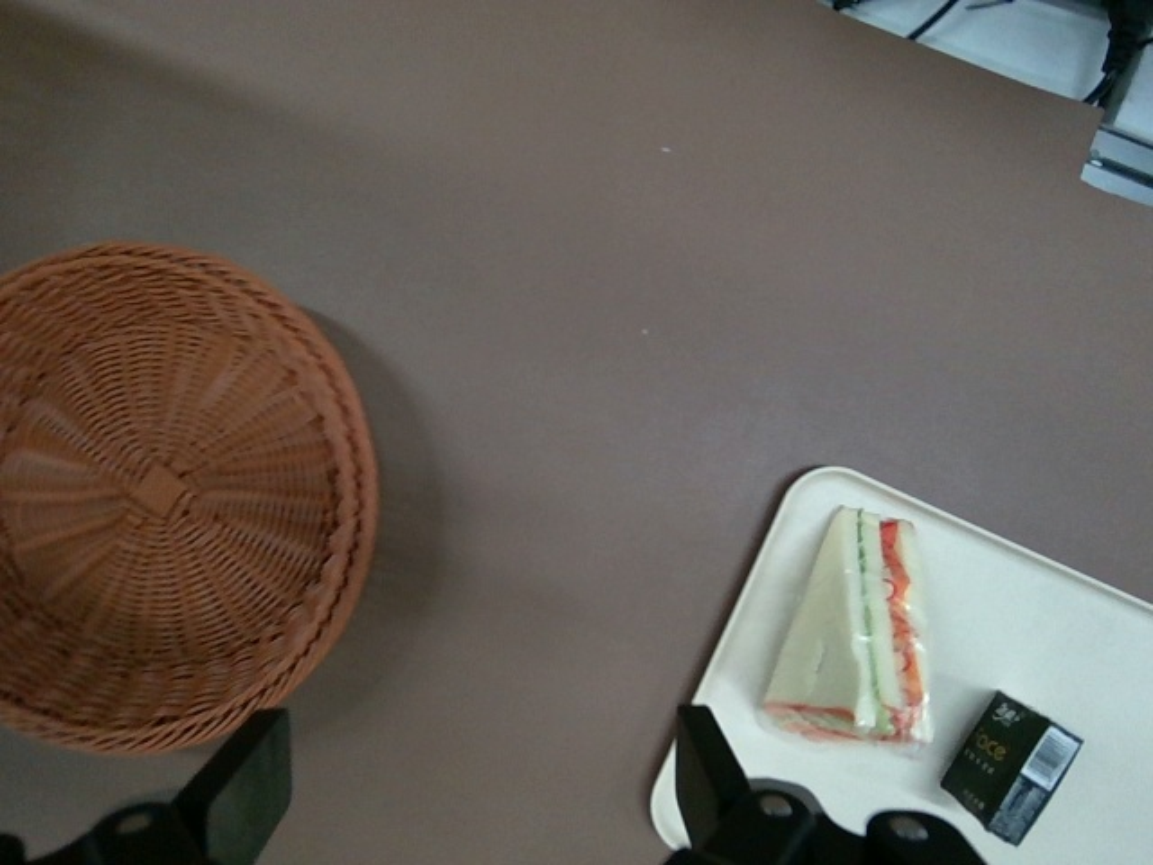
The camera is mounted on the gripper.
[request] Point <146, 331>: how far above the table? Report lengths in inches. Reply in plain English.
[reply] It's 0.6 in up.
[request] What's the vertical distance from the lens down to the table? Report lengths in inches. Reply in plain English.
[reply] The camera is at 17.8 in.
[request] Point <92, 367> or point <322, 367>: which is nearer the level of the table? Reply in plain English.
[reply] Point <92, 367> is lower.
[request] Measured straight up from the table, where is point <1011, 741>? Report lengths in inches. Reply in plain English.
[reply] Its height is 1.5 in.
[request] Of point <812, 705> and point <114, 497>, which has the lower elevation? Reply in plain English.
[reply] It's point <114, 497>.
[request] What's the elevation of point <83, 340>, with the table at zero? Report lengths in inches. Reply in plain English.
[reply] Its height is 0.7 in.
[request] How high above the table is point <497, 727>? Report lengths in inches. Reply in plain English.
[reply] It's 0.0 in up.
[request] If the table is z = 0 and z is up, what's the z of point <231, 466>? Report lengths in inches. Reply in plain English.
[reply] It's 0.7 in up.
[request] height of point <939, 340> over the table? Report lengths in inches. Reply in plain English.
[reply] Its height is 0.0 in.
